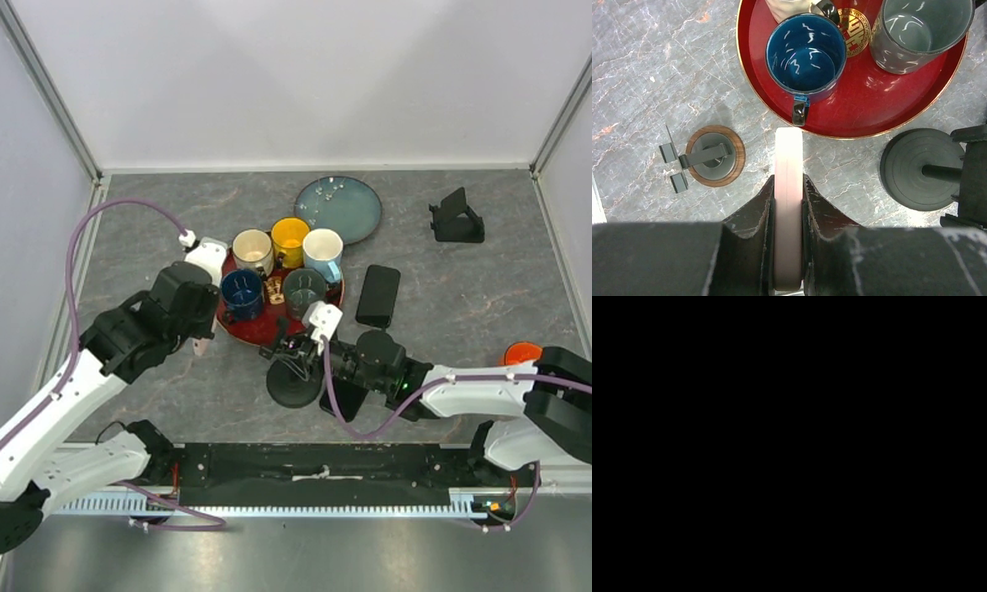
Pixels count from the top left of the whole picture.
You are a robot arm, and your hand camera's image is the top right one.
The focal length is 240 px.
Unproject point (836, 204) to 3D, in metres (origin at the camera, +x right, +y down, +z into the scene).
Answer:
(0.062, 0.080, 0.347)

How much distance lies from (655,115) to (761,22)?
21.8 cm

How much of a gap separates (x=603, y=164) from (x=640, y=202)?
3.52 inches

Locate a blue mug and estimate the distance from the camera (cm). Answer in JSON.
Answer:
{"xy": [806, 57], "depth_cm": 33.3}

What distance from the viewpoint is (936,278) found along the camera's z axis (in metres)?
0.029

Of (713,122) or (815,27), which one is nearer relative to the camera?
(815,27)

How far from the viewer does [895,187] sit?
321 mm

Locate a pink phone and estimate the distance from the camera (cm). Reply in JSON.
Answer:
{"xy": [788, 173], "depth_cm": 11.0}

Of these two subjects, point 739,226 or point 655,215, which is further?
point 655,215

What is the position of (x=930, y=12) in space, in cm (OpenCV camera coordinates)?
(16.6, -16.6, 28.9)

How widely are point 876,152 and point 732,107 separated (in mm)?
219

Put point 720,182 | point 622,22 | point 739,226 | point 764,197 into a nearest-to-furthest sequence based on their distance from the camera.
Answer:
point 739,226
point 764,197
point 720,182
point 622,22

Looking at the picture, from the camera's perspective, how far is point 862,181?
13.45 inches

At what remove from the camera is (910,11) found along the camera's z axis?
0.305 m

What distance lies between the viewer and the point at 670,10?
0.374 meters

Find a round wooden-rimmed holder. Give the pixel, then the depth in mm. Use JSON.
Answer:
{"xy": [714, 156], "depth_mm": 332}

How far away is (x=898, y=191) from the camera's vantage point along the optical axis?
321 mm

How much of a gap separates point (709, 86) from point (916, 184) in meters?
0.328

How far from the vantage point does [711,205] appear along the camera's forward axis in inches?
14.57

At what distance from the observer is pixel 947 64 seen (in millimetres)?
315
